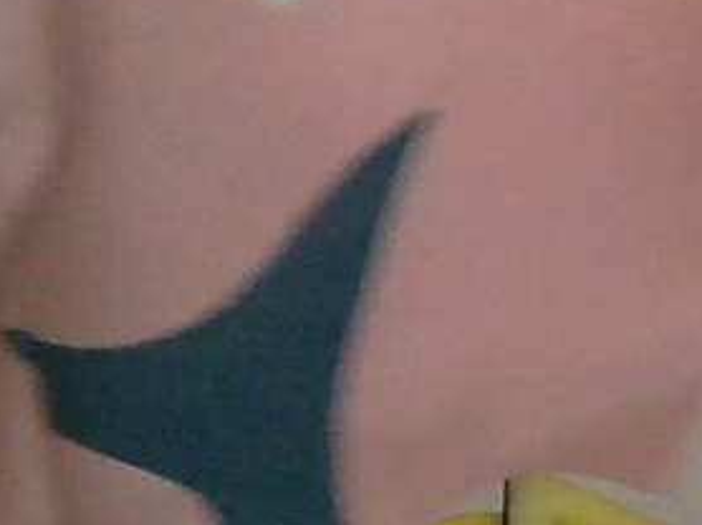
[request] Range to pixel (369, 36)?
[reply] It's 0.129 m away.
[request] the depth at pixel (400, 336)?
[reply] Depth: 0.137 m.
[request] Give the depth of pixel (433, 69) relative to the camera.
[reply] Roughly 0.129 m.
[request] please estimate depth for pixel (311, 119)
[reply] Somewhere near 0.131 m.
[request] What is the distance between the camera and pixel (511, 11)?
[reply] Pixel (511, 11) sits about 0.127 m away.
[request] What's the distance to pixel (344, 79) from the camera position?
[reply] It's roughly 0.130 m from the lens.
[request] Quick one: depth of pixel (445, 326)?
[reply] That's 0.136 m.
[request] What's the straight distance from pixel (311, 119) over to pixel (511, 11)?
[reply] About 0.030 m apart.
